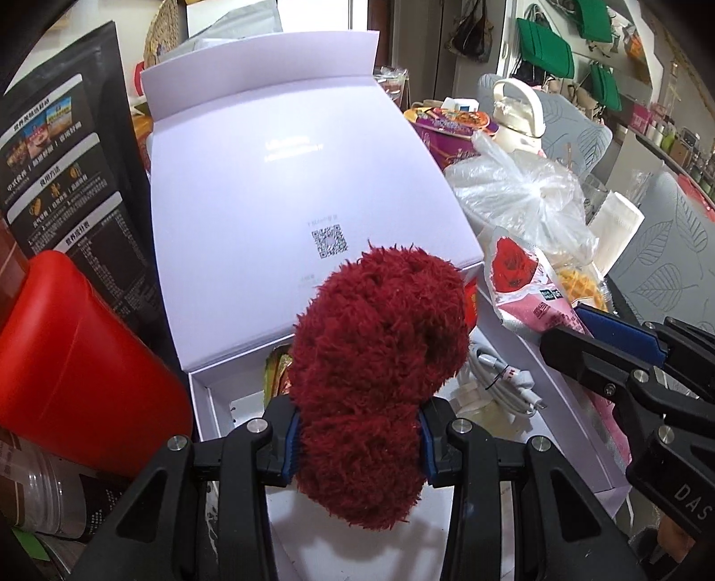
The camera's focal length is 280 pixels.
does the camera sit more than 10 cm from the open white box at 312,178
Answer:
Yes
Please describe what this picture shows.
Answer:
A black gripper holds a fuzzy dark red object over an open white box, surrounded by packages, a red container and other household items in a cluttered room.
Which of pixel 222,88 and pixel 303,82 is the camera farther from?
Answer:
Pixel 303,82 is deeper.
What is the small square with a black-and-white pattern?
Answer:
It is a QR code.
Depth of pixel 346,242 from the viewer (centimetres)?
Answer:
I'd estimate 16.9 cm.
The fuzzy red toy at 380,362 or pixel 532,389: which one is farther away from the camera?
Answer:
Pixel 532,389 sits farther back.
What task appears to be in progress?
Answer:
Moving a fuzzy red object into or out of a box.
